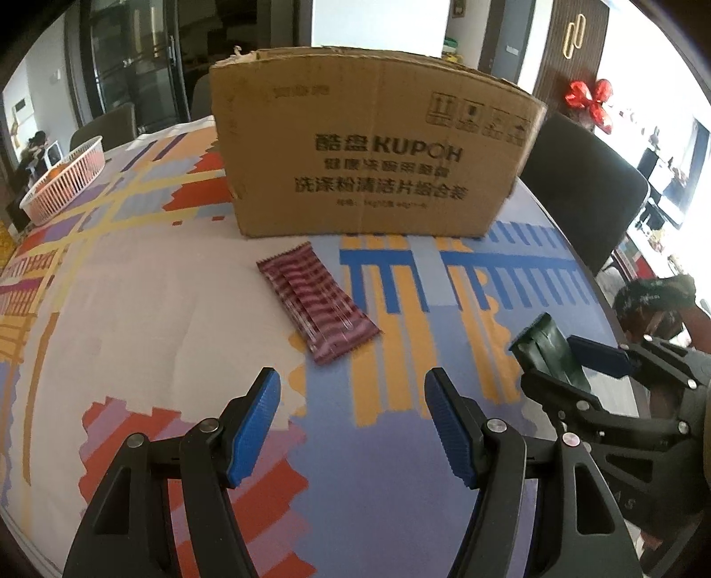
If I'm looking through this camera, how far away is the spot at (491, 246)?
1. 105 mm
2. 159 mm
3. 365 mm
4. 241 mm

4

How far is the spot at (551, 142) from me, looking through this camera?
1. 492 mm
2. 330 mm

1

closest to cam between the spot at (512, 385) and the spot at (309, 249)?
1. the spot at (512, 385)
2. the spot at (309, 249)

1

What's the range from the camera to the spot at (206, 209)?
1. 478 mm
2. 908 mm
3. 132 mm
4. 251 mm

4

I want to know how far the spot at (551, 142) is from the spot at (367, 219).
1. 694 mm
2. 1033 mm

1

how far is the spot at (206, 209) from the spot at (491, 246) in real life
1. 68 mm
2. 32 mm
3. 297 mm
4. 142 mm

3

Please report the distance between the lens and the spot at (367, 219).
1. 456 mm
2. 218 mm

2

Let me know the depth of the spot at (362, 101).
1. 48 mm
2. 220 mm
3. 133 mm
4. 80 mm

3

